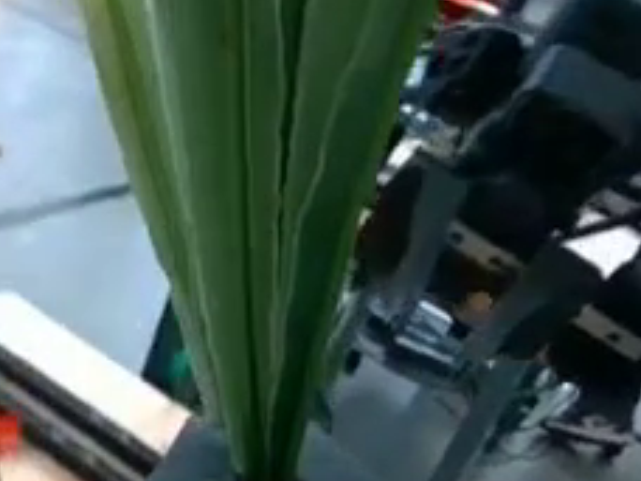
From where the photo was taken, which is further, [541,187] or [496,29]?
[496,29]

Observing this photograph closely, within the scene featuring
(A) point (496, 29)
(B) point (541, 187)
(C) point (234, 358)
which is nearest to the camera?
(C) point (234, 358)

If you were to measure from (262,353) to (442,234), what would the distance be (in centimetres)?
31.6

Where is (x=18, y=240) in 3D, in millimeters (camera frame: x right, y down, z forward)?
(-1024, -2, 2977)

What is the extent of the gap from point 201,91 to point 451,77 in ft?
1.458

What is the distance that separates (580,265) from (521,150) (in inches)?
2.27

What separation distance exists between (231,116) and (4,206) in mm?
3269

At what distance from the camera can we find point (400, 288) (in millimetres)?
391

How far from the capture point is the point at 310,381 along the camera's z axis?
92 millimetres

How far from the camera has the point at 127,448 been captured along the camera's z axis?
0.837 meters

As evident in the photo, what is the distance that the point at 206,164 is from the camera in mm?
86

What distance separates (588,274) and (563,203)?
0.127 feet

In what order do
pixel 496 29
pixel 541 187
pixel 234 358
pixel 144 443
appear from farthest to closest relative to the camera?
pixel 144 443, pixel 496 29, pixel 541 187, pixel 234 358

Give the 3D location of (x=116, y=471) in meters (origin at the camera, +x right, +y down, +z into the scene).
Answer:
(-0.188, 0.212, 0.807)

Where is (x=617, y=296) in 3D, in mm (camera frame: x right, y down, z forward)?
(124, 25, 410)

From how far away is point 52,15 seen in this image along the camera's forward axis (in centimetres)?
535.2

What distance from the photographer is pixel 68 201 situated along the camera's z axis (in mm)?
3415

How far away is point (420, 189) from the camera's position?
401 millimetres

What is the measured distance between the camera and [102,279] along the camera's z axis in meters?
2.963

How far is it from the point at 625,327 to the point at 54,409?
59.4cm

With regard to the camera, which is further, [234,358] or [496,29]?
[496,29]

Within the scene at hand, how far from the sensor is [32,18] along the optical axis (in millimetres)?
5188

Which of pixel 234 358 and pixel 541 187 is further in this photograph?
pixel 541 187
